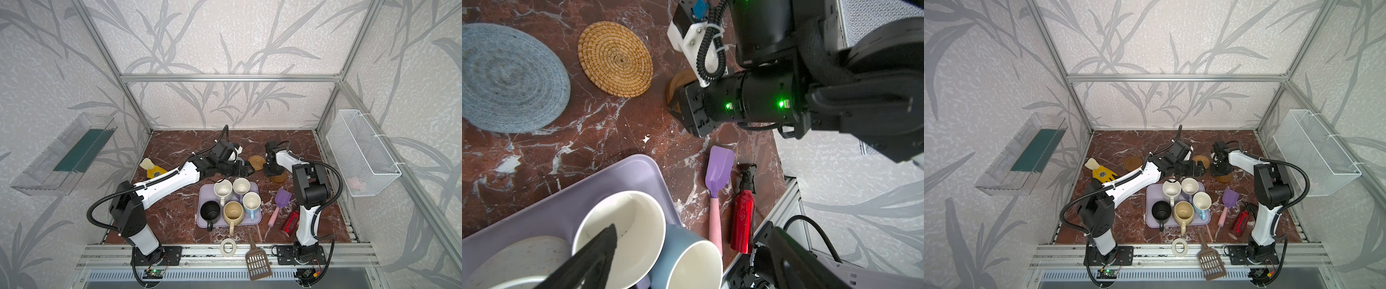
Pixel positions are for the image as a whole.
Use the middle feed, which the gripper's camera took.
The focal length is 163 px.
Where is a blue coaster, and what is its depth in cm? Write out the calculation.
Location: (509, 78)
Opposite edges: (516, 29), (516, 132)
Apparent size = 132 - 29 = 103 px
True size ≈ 10.9 cm
Depth = focal length · true size / apparent size = 163 · 10.9 / 103 = 17.2 cm
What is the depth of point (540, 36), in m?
0.199
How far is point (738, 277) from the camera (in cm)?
36.3
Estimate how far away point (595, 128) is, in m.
0.228
